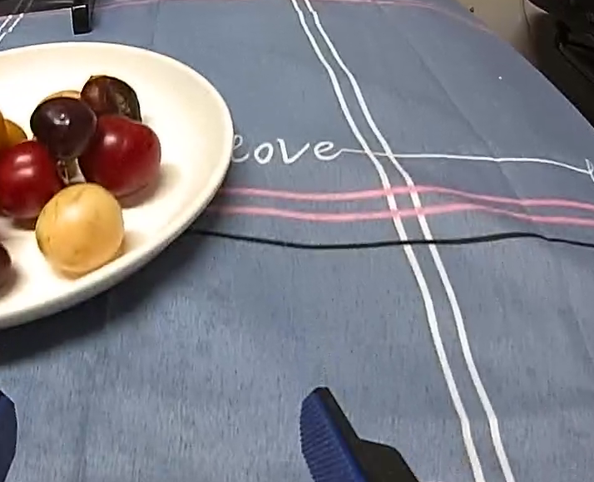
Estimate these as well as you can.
**From this vantage point, how far off is the spot at x=492, y=165 in inches? Roughly is fine.**
Approx. 12 inches.

**The spot at x=435, y=90 — depth in inches? Roughly is fine.**
Approx. 15 inches.

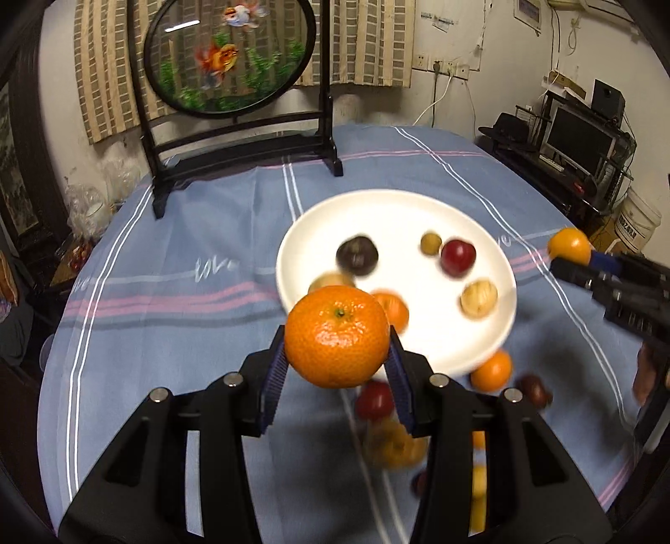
**From this vantage point, how far off is the spot at x=436, y=71 in inches? Roughly is fine.**
Approx. 35 inches.

**The spot at x=333, y=244 — depth in inches? Roughly is fine.**
Approx. 12 inches.

